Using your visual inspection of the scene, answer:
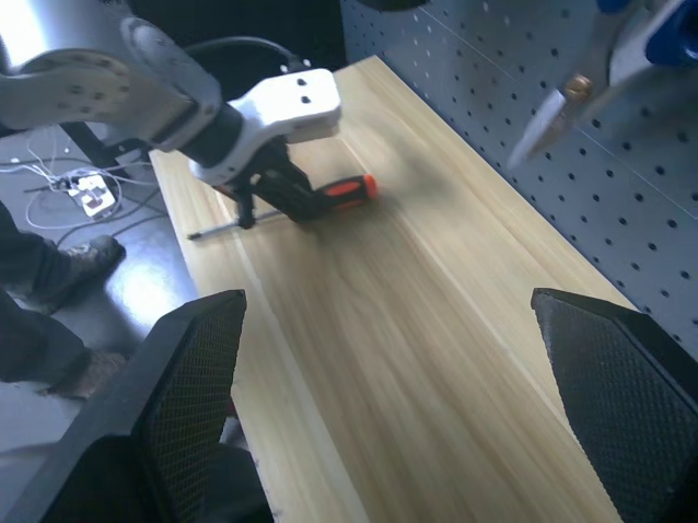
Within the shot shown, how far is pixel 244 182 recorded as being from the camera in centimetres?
33.3

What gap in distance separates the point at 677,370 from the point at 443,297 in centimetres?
27.6

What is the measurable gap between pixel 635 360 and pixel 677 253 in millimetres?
244

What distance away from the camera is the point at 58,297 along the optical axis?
1165mm

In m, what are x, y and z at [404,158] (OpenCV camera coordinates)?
(0.054, -0.102, 0.426)

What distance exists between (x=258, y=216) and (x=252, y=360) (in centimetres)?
13.9

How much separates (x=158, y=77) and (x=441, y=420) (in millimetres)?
276

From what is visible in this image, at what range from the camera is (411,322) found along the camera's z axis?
13.03 inches

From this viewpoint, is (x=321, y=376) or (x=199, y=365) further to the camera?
(x=321, y=376)

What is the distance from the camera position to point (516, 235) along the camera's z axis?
0.359 metres

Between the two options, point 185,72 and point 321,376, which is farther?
point 321,376

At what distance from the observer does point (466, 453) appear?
279 millimetres

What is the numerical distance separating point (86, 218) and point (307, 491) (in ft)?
4.591

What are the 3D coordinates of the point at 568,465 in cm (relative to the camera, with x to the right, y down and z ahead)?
(13.6, 12.7, 26.7)

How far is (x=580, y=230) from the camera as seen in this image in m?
0.331

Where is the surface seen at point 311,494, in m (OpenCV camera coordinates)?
(-0.025, 0.151, 0.279)

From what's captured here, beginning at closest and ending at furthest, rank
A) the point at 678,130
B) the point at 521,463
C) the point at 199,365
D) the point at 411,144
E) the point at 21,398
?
the point at 199,365
the point at 678,130
the point at 521,463
the point at 411,144
the point at 21,398

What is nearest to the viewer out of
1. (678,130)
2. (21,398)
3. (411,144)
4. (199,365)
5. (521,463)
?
(199,365)

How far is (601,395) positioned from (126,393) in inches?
3.14

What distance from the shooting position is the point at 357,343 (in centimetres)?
32.9

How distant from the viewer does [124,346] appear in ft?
3.661

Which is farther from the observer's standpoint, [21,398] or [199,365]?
[21,398]

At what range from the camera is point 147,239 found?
1306 mm
